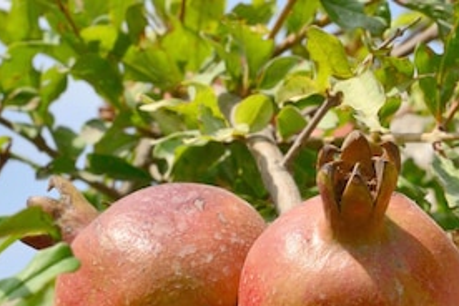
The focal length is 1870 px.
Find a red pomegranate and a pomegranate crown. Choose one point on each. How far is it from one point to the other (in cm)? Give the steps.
Red pomegranate: pixel (355, 296), depth ≈ 64.0 cm
Pomegranate crown: pixel (356, 183), depth ≈ 62.9 cm
Offset in the image plane ≈ 3.8 cm
Depth offset = 64.0 - 62.9 = 1.1 cm
Straight-line distance = √(offset in the image plane² + depth offset²) = √(3.8² + 1.1²) = 4.0 cm
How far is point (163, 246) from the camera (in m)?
0.688
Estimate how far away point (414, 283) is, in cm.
64.6
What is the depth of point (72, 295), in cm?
70.2
